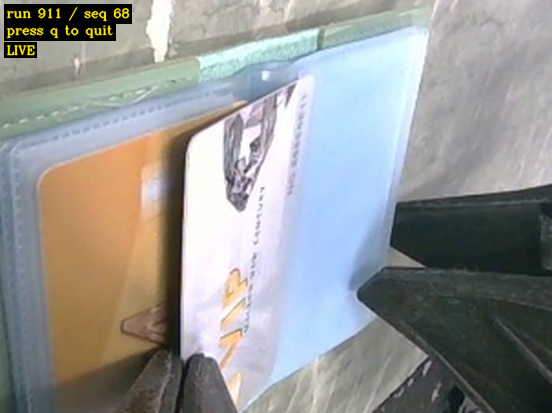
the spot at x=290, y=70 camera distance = 15.8 centimetres
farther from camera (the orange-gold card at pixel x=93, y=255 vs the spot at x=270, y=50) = the spot at x=270, y=50
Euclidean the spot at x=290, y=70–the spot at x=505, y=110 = 19.9 centimetres
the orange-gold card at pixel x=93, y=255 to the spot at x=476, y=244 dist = 14.6 centimetres
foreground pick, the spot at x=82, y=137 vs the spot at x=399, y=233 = the spot at x=82, y=137
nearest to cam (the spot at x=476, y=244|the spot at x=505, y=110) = the spot at x=476, y=244
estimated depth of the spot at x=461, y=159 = 30.2 centimetres
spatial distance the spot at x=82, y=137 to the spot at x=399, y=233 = 14.2 centimetres
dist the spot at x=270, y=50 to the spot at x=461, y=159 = 16.4 centimetres
